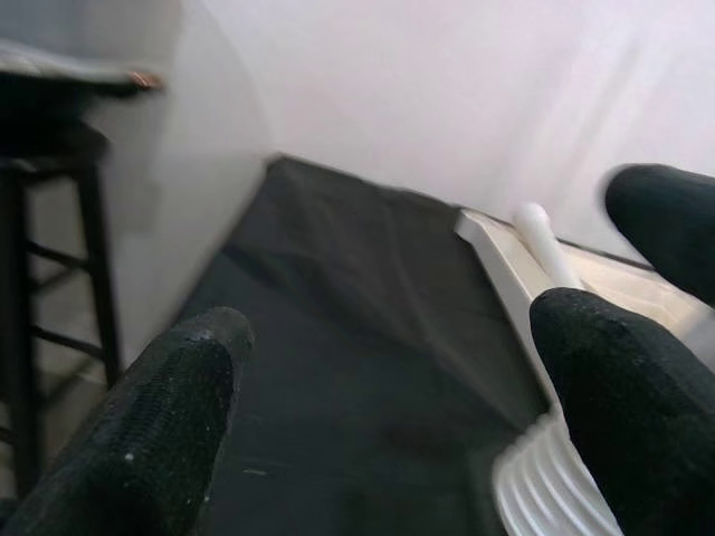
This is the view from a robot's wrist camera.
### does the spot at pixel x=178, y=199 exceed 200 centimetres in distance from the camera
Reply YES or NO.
NO

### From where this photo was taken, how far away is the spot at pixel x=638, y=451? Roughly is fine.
Approx. 7 centimetres

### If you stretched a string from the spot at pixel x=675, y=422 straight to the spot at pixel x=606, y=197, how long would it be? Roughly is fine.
Approx. 6 centimetres

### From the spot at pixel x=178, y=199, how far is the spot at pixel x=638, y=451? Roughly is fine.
Approx. 89 centimetres

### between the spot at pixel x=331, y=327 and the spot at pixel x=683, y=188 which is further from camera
The spot at pixel x=331, y=327

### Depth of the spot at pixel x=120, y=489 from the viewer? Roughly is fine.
Approx. 6 centimetres

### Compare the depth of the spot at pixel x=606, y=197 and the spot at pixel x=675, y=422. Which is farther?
The spot at pixel x=606, y=197

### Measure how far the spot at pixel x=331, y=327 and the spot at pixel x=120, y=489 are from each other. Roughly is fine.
Approx. 33 centimetres

